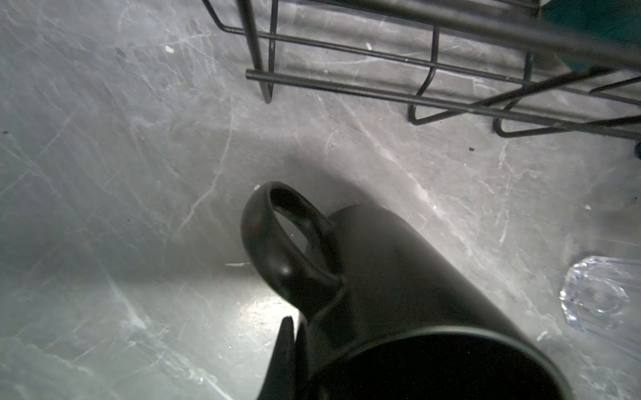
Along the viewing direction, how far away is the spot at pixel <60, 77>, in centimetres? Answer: 14.1 centimetres
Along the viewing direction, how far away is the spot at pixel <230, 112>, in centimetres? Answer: 15.5 centimetres
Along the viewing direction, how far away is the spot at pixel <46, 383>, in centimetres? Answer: 14.2 centimetres
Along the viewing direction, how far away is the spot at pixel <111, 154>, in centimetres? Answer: 14.5 centimetres
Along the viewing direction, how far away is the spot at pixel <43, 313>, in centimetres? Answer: 14.2 centimetres
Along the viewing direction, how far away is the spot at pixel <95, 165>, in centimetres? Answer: 14.4 centimetres
